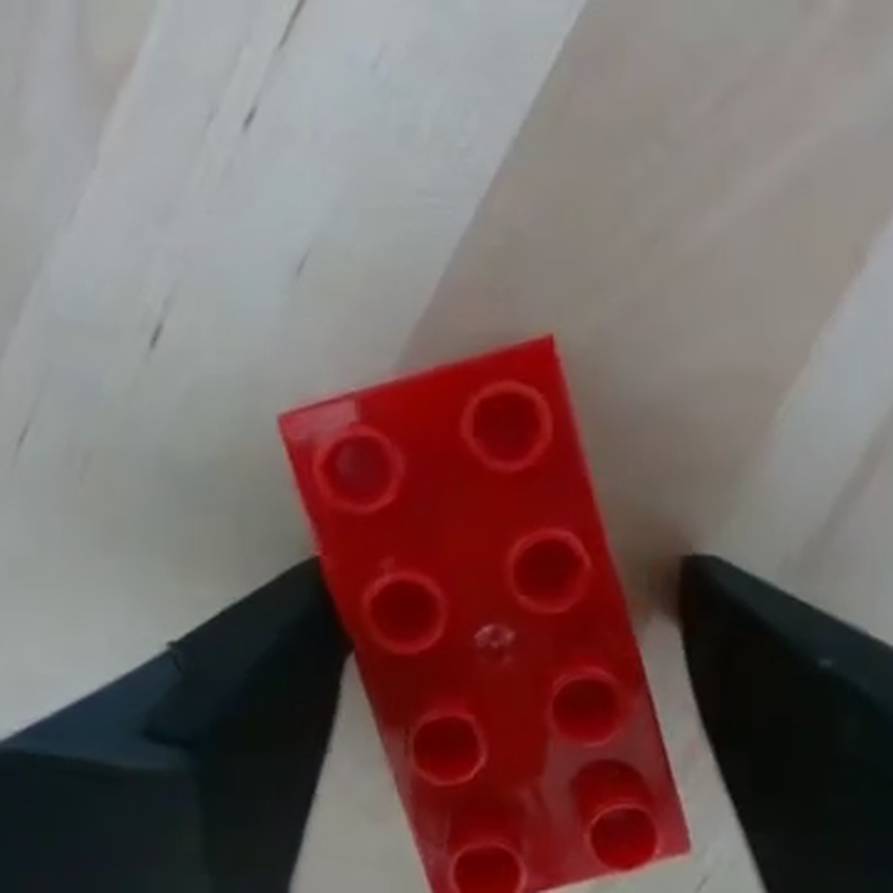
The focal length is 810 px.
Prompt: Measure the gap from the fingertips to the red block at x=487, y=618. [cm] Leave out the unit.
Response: 2.4

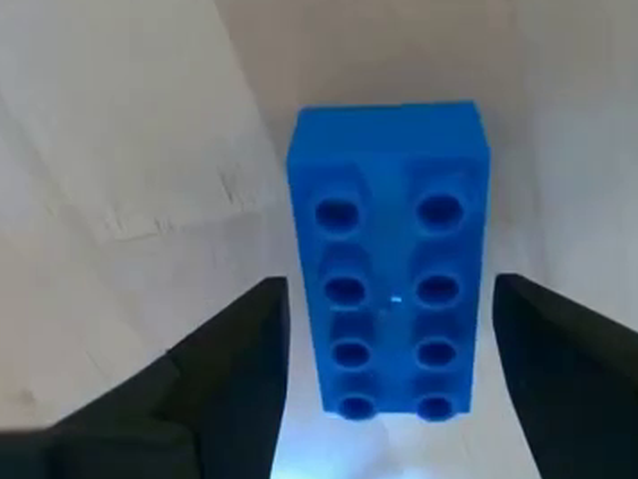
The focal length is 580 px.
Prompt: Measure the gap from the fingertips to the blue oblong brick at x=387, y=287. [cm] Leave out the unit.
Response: 0.8

